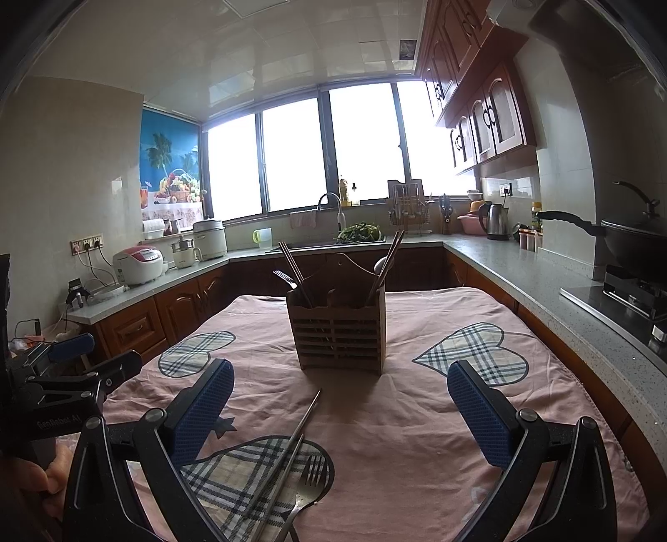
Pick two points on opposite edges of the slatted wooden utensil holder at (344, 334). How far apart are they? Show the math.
Real size ≈ 19.0 cm
Opposite edges: (336, 254), (336, 367)
Apparent size = 367 − 254 = 113 px
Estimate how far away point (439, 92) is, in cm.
130.5
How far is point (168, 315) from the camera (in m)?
1.14
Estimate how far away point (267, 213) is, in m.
2.35
